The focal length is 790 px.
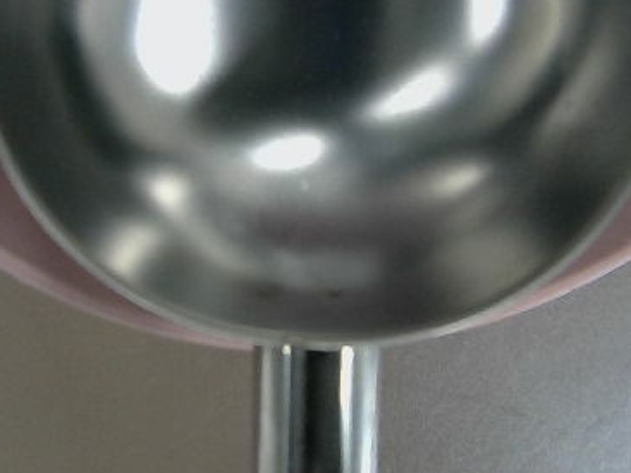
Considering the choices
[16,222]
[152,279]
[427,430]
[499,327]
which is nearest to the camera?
[152,279]

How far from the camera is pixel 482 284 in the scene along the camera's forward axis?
0.373 ft

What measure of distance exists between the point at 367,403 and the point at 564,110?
0.157 feet

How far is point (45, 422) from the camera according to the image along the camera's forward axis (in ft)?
0.921

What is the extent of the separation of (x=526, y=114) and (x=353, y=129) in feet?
0.077

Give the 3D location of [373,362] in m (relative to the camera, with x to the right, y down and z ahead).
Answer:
(0.008, 0.017, 0.112)

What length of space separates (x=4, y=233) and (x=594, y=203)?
94 mm

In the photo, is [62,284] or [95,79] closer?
[95,79]

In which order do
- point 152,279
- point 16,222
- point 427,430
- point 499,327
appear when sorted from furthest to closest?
point 427,430 → point 499,327 → point 16,222 → point 152,279

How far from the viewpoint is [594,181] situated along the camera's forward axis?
0.375 ft

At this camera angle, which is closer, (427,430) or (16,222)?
(16,222)

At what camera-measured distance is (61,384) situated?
27.4cm

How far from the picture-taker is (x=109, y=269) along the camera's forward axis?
0.342 feet

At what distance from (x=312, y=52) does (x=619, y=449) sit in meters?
0.318

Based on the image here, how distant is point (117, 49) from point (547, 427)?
294 mm

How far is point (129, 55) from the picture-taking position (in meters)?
0.105

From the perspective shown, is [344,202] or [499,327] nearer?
[344,202]

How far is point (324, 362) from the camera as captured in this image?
0.106m

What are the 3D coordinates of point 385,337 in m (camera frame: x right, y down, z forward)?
(0.009, 0.013, 0.109)

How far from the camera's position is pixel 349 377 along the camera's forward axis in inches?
4.24

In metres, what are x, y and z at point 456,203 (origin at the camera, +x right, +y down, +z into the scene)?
(0.019, -0.004, 0.109)

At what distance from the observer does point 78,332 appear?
0.264 metres

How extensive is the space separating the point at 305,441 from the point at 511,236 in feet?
0.128
